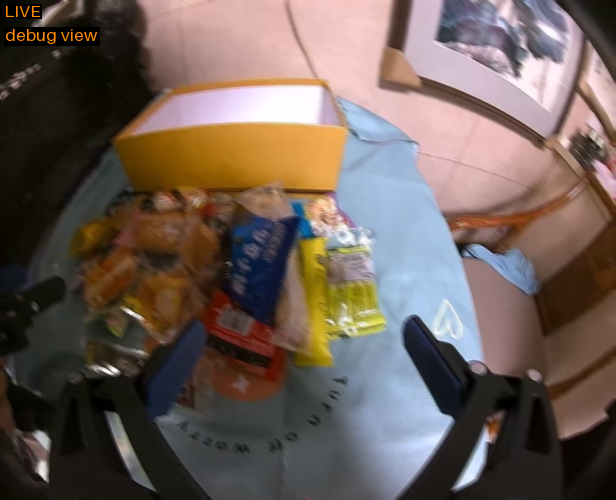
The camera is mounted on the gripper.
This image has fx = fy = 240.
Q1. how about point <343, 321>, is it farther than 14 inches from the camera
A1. Nope.

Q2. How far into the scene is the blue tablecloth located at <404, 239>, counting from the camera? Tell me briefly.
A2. 11.9 inches from the camera.

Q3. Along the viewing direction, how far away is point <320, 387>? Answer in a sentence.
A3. It's roughly 7.7 inches from the lens.

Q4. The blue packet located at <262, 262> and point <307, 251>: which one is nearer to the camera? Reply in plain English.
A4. The blue packet located at <262, 262>, by the look of it.

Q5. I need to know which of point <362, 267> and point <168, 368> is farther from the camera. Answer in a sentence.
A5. Point <362, 267> sits farther back.

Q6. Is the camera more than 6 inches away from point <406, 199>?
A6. Yep.

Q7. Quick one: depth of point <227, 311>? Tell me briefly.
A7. 7.9 inches, roughly.

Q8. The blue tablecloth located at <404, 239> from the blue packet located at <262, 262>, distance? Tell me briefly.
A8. ~8.0 inches

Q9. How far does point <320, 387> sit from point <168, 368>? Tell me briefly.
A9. Close to 6.6 inches.

